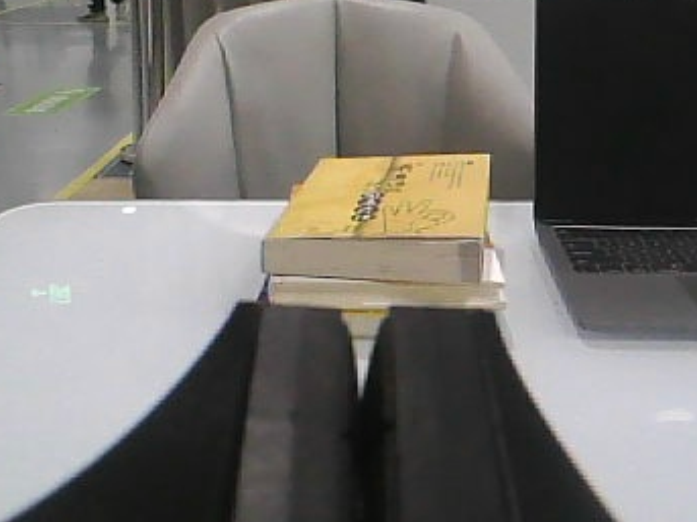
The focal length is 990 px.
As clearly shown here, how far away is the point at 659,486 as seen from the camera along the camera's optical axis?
49.8 cm

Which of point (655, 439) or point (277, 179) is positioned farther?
point (277, 179)

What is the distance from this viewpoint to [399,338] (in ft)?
0.358

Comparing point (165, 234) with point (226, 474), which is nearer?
point (226, 474)

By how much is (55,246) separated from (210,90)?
36.6 cm

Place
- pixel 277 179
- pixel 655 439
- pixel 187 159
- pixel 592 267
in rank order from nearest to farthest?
1. pixel 655 439
2. pixel 592 267
3. pixel 187 159
4. pixel 277 179

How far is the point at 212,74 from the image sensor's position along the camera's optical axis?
113.3 centimetres

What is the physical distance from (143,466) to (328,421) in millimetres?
19

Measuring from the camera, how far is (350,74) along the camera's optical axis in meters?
1.188

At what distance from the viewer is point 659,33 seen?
805 mm

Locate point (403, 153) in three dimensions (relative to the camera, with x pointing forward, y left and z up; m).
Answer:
(1.177, -0.065, 0.128)

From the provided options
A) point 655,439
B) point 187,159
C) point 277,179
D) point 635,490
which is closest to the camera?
point 635,490

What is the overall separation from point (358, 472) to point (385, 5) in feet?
3.700

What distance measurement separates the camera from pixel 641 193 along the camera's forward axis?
0.833 metres

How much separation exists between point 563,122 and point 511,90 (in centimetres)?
27.3

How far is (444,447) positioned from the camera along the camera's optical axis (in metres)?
0.090

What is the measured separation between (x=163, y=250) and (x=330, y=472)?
2.413 ft

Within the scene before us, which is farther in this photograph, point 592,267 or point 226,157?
point 226,157

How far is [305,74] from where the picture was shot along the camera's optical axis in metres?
1.181

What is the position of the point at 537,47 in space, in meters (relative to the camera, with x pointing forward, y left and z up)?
(0.812, -0.157, 0.177)

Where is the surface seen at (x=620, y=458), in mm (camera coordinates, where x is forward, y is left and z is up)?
(521, -139, -99)

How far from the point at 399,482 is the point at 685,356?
579 mm

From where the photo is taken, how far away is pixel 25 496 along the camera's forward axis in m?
0.496
